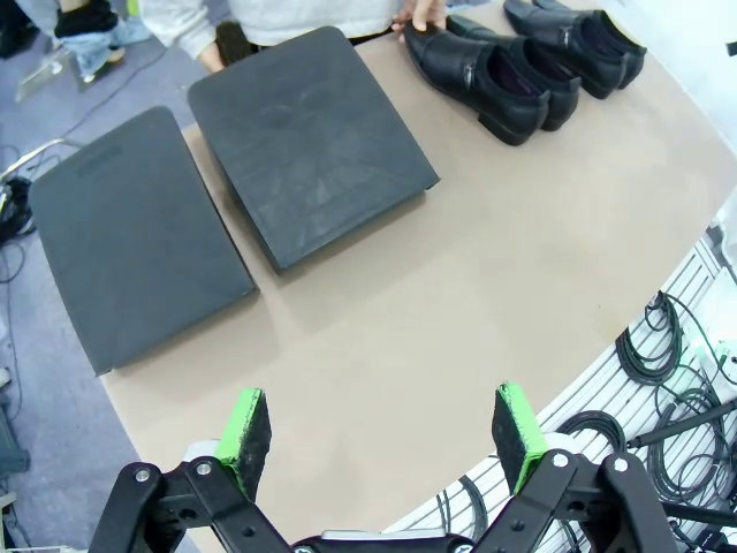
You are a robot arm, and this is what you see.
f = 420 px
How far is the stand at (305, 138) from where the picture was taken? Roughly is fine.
18 inches
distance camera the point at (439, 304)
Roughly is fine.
20 inches
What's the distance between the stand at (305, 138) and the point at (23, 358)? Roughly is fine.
66 inches
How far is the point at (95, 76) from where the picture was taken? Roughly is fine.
66 inches
